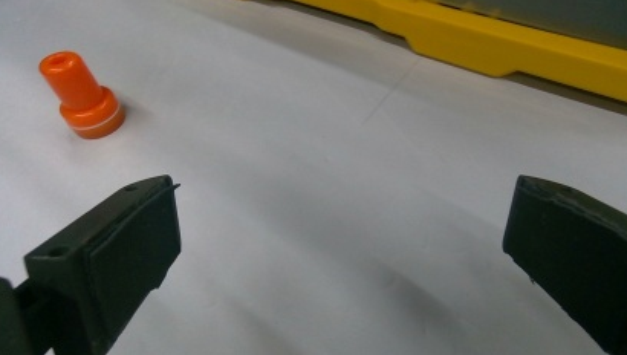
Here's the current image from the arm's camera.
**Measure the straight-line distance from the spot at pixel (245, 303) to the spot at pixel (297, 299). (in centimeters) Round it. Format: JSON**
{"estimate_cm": 2}

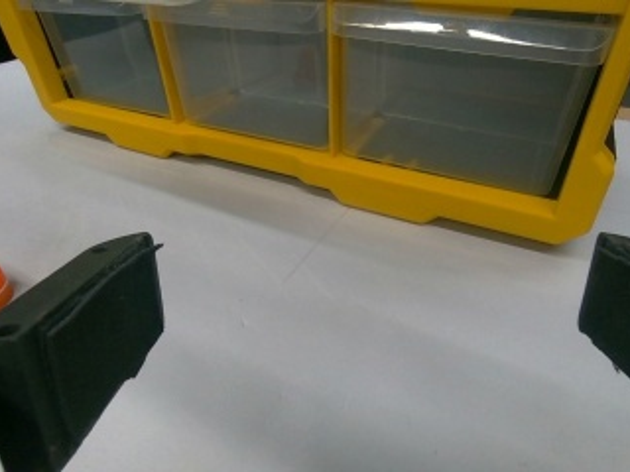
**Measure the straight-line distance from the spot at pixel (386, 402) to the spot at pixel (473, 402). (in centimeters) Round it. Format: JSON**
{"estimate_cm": 3}

